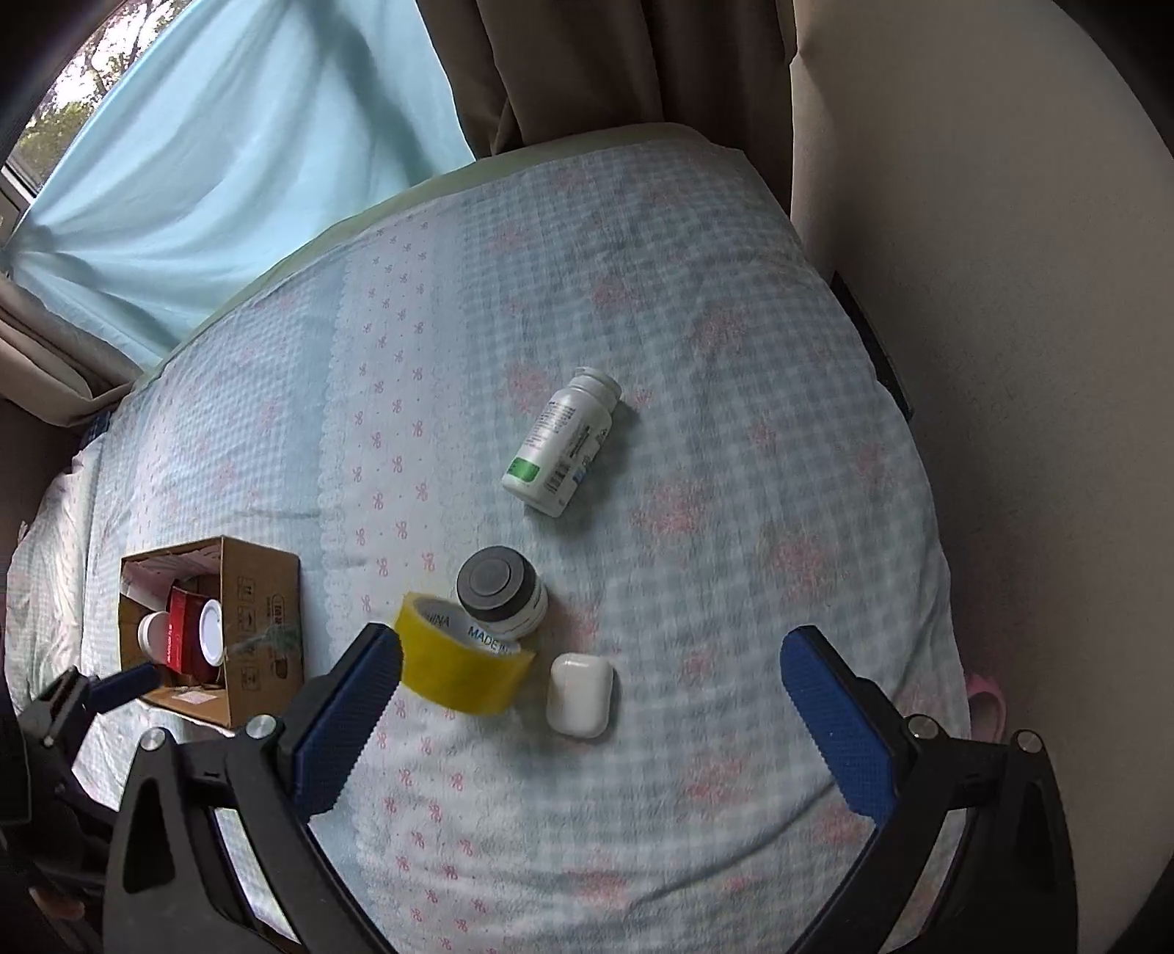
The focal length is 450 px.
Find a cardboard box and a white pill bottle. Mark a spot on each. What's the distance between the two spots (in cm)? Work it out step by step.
Cardboard box: at (257, 624), depth ≈ 31.4 cm
White pill bottle: at (562, 452), depth ≈ 30.6 cm
Difference across the image ≈ 31.3 cm
Depth difference = 31.4 − 30.6 = 0.8 cm
Distance = √(difference across the image² + depth difference²) = √(31.3² + 0.8²) = 31.3 cm
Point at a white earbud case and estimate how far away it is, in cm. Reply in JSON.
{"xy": [580, 694], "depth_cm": 28.3}
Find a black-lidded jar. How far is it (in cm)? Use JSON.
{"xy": [503, 591], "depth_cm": 28.0}
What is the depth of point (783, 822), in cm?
22.9
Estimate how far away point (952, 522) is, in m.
0.402
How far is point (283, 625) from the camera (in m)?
0.348
